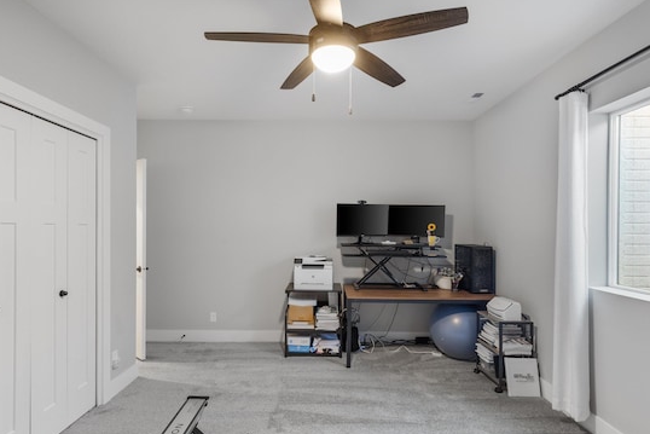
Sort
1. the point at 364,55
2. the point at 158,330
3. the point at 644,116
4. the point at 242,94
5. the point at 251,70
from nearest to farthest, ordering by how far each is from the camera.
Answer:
the point at 364,55 → the point at 644,116 → the point at 251,70 → the point at 242,94 → the point at 158,330

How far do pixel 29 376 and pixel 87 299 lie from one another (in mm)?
629

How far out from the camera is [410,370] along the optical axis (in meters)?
3.41

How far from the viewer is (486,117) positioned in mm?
3994

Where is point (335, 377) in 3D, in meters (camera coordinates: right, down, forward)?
(0.09, 1.42, 3.22)

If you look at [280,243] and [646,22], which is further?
[280,243]

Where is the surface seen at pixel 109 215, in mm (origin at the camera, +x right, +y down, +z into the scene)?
(-1647, -8, 2745)

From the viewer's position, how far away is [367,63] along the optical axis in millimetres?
1962

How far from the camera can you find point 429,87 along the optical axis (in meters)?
3.26

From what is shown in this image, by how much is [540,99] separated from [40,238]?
12.0 feet

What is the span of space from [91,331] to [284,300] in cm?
205

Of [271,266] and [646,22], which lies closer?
[646,22]

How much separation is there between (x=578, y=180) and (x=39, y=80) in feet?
10.9

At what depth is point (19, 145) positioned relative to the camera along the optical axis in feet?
6.51

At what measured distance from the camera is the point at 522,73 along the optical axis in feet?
9.73

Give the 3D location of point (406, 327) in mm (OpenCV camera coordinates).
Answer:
(934, 1272, 4259)

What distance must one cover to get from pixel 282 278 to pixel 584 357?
2.85 m

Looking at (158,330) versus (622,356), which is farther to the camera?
(158,330)

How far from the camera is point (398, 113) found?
4.01 metres

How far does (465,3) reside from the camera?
80.0 inches

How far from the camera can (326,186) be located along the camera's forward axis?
429 cm

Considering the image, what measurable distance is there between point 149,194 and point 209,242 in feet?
2.95

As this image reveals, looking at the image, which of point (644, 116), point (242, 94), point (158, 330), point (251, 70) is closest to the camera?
point (644, 116)
